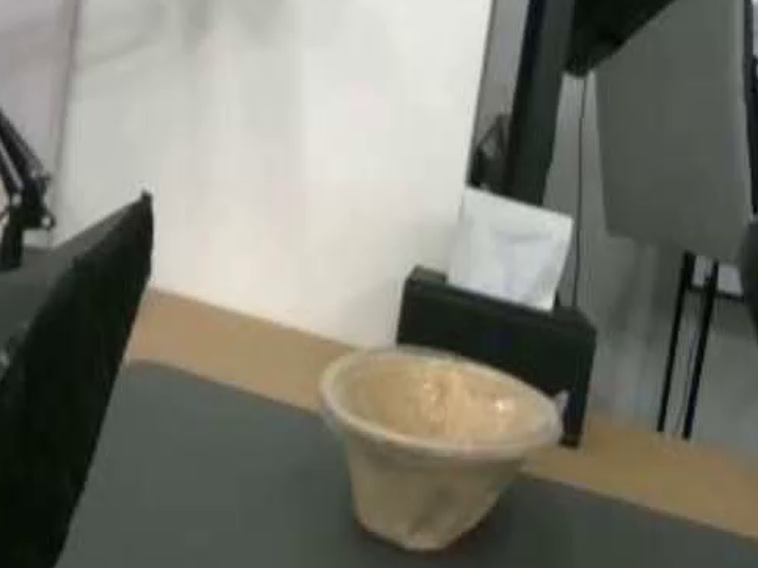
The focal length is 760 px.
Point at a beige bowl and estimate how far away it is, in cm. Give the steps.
Position in the image: (419, 465)
Edges: (345, 357), (495, 500)
Span in the image = sqrt((495 - 345)**2 + (500 - 357)**2) = 207 px
Physical span ~ 13.1 cm
Distance from the camera = focal length * physical span / span in the image = 760 * 13.1 / 207 = 48.1 cm
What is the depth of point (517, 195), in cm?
84.8
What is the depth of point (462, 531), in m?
0.483
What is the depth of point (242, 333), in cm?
87.6
